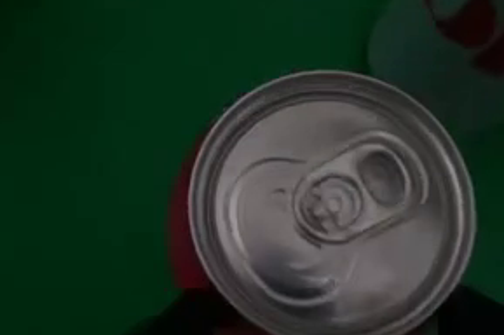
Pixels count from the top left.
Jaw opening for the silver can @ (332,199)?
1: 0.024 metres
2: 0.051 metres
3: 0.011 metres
2
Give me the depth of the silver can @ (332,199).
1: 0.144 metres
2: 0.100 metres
2
